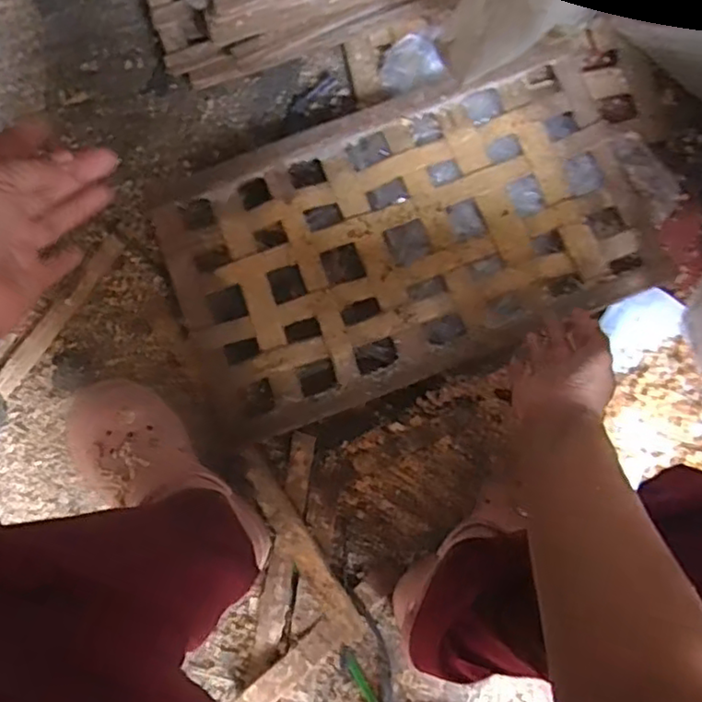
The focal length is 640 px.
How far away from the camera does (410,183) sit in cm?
77.3

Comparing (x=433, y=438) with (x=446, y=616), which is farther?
(x=433, y=438)

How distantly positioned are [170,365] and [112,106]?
0.382 meters

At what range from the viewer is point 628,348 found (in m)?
0.739

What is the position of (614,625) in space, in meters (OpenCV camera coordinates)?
(0.137, 0.142, 0.332)

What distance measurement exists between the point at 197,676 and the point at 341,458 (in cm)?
27.6

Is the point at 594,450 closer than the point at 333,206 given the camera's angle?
Yes

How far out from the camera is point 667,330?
2.433 feet

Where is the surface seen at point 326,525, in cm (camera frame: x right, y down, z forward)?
(-2.7, 19.4, 71.0)

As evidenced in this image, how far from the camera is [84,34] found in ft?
2.865

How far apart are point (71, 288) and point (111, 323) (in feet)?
0.236

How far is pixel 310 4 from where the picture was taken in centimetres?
72.3

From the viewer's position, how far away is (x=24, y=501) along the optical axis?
0.725 meters

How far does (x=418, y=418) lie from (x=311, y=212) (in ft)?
0.904

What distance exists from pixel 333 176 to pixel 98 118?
0.345 meters

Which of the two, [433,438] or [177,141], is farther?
[177,141]

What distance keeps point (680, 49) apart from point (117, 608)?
0.769 meters

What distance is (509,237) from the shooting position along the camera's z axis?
2.428 feet

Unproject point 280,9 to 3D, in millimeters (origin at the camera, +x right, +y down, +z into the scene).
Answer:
(-80, -386, 722)

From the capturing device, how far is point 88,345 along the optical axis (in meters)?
0.762

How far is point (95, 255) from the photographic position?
2.618ft

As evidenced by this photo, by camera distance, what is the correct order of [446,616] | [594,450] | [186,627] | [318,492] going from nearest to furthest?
[594,450] < [186,627] < [446,616] < [318,492]

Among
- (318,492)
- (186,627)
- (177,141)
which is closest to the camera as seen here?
(186,627)
